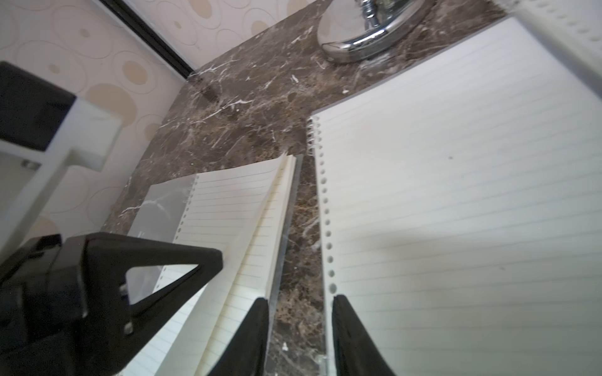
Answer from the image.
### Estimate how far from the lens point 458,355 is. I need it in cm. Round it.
approximately 11 centimeters

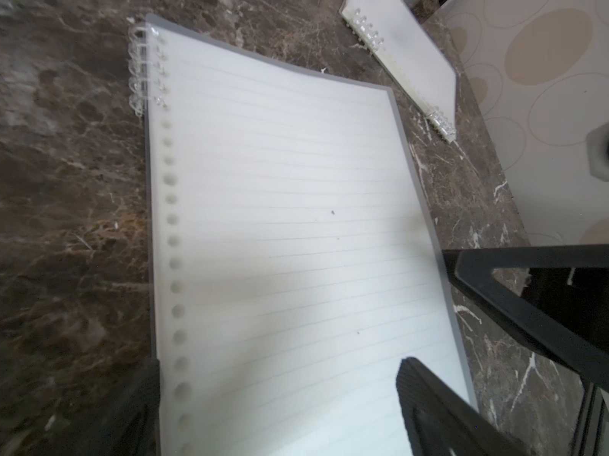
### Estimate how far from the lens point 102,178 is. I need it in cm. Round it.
approximately 11 centimeters

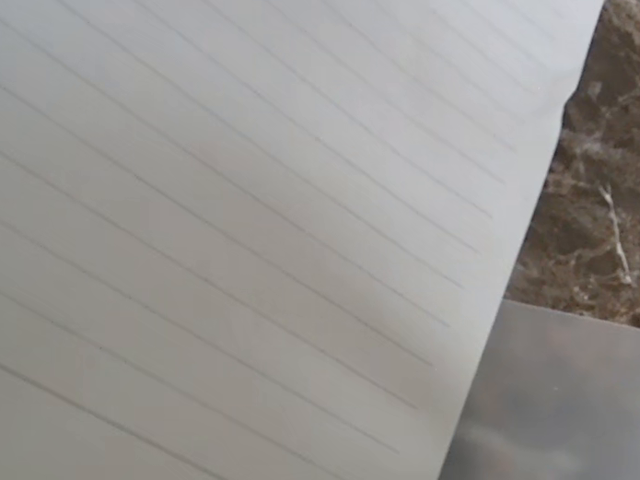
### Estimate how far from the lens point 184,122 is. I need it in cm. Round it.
approximately 12 centimeters

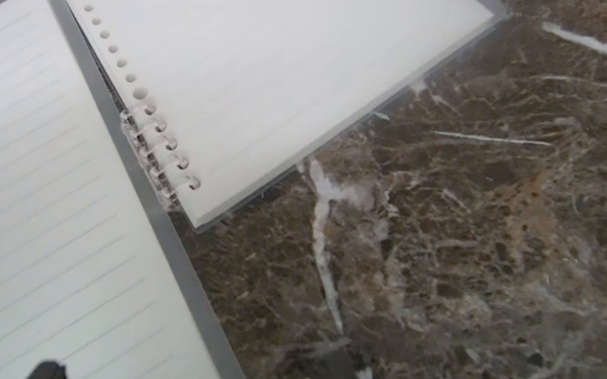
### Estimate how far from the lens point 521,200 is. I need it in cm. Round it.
approximately 20 centimeters

